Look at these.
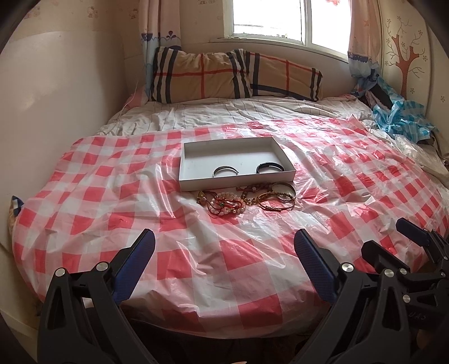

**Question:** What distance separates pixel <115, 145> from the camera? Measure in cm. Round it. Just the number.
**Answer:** 59

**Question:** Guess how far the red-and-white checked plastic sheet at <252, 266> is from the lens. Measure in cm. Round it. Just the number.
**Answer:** 23

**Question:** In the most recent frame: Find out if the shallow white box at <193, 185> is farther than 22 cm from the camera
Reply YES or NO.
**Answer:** YES.

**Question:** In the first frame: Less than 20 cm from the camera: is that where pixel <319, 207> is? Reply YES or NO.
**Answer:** NO.

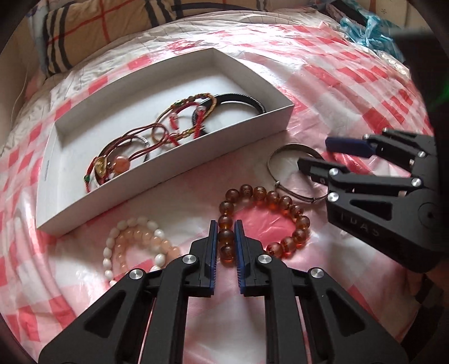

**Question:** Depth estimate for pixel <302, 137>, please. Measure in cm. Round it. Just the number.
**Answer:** 16

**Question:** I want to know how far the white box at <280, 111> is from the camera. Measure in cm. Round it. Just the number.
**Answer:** 14

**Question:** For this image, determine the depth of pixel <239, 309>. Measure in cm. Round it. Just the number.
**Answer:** 9

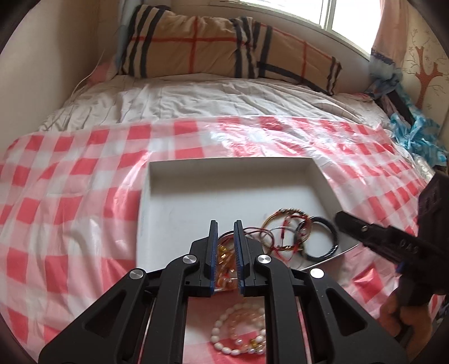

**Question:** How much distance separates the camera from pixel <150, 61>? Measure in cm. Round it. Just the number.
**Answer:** 56

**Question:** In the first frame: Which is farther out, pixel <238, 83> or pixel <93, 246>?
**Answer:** pixel <238, 83>

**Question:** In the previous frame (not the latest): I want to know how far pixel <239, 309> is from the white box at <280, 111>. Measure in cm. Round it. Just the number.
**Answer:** 16

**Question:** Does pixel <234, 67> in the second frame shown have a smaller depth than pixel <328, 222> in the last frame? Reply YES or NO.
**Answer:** YES.

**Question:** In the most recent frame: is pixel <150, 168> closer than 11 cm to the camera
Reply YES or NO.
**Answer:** NO.

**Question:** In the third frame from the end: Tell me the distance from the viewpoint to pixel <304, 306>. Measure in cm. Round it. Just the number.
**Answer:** 18

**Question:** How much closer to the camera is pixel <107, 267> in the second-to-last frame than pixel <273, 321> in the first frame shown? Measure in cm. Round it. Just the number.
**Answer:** 7

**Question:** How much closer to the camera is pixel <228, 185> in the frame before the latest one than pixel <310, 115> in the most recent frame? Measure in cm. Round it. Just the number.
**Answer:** 39

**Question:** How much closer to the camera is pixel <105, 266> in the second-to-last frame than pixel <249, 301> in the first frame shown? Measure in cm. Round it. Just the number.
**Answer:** 9

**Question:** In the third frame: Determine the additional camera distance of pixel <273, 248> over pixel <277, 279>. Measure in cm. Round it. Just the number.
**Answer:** 14

